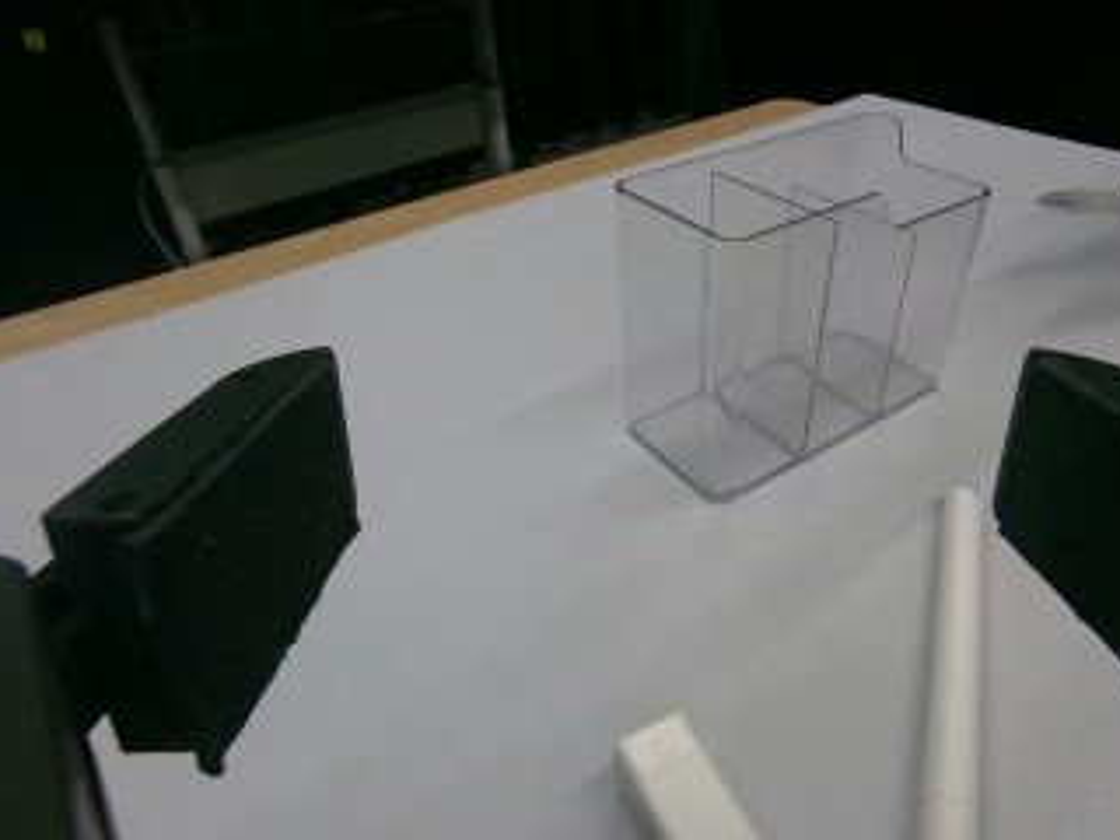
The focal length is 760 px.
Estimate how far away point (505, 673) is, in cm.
22.2
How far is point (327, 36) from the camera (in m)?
1.94
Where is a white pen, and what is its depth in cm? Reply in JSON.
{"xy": [1090, 201], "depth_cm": 36.4}
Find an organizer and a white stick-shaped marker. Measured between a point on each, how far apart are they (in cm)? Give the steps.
Organizer: pixel (796, 236), depth ~ 22.4 cm
White stick-shaped marker: pixel (950, 747), depth ~ 18.8 cm
Offset in the image plane ~ 13.9 cm
Depth offset = 22.4 - 18.8 = 3.6 cm
Distance = sqrt(offset in the image plane**2 + depth offset**2) = sqrt(13.9**2 + 3.6**2) = 14.4 cm
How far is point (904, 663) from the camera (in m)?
0.22
